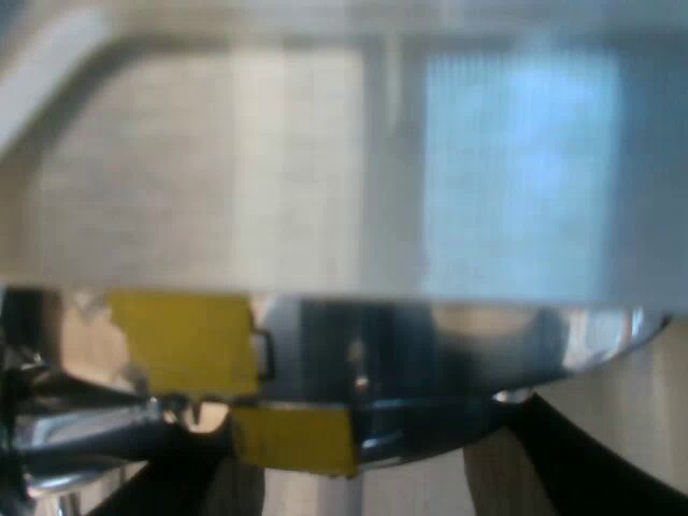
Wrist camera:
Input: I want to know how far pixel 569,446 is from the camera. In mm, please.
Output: 83 mm
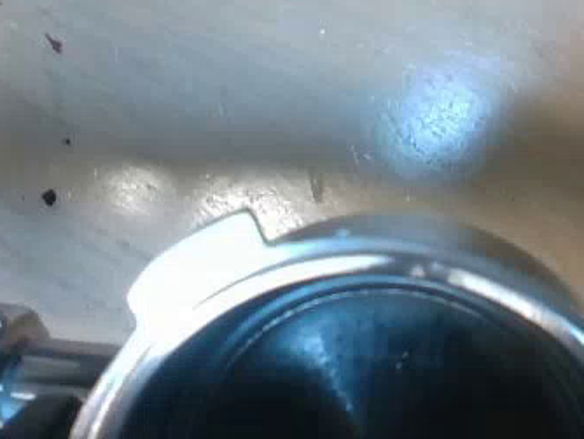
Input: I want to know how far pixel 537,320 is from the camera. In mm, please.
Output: 99 mm
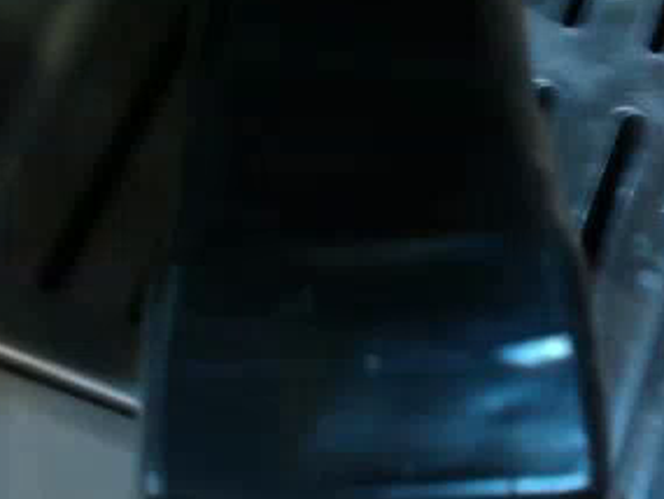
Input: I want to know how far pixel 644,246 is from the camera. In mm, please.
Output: 230 mm
